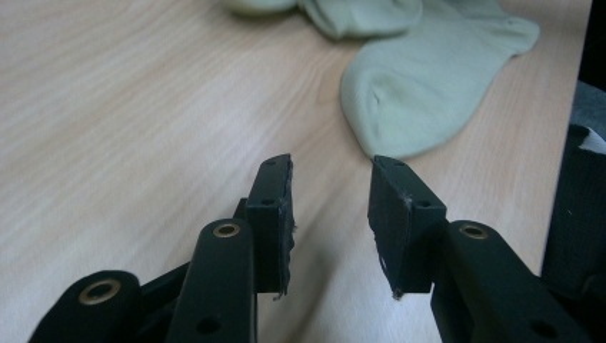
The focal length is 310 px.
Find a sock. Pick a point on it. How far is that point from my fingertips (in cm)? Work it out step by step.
Where the fingertips would meet: at (329, 192), depth ~ 11.4 cm
Sock: at (419, 75), depth ~ 19.0 cm
Forward = object depth - fingertip depth = 19.0 - 11.4 = 7.6 cm
Right of the fingertips ~ 6.2 cm
Down from the fingertips ~ -6.7 cm
Total distance = sqrt(forward**2 + right**2 + down**2) = sqrt(7.6**2 + 6.2**2 + (-6.7)**2) = 11.9 cm
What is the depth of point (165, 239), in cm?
11.9
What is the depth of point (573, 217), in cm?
19.4
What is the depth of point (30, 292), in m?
0.103
